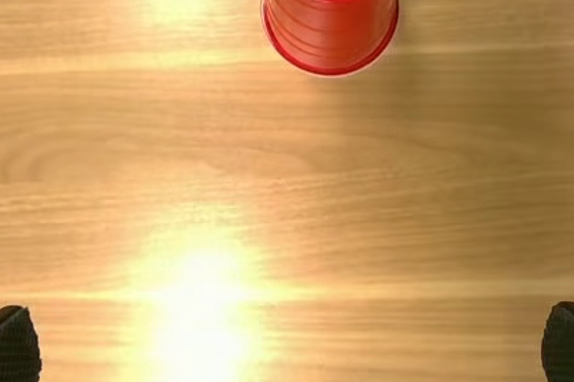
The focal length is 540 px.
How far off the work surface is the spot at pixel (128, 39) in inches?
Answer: Its height is 0.0 inches.
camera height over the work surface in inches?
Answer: The camera is at 14.4 inches.
